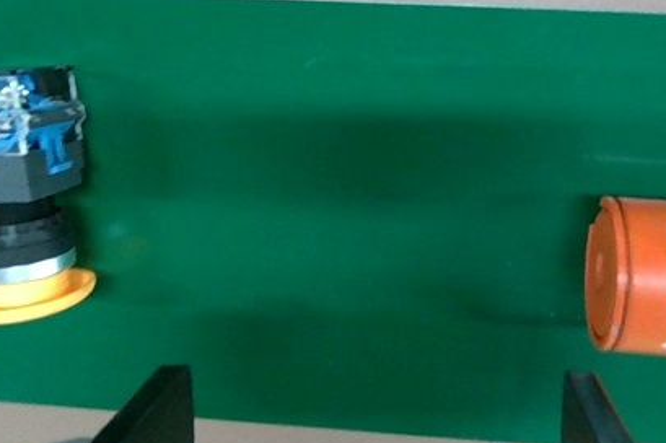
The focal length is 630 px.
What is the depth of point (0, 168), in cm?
18.0
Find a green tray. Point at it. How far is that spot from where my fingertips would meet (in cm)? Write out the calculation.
Where the fingertips would meet: pixel (382, 386), depth ≈ 16.4 cm
Green tray: pixel (334, 207), depth ≈ 20.4 cm
Ahead = object depth - fingertip depth = 20.4 - 16.4 = 4.0 cm
Right of the fingertips ≈ -1.8 cm
Down from the fingertips ≈ -4.4 cm
Straight-line distance = √(ahead² + right² + down²) = √(4.0² + (-1.8)² + (-4.4)²) = 6.2 cm
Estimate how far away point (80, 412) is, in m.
0.31
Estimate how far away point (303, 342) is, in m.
0.21
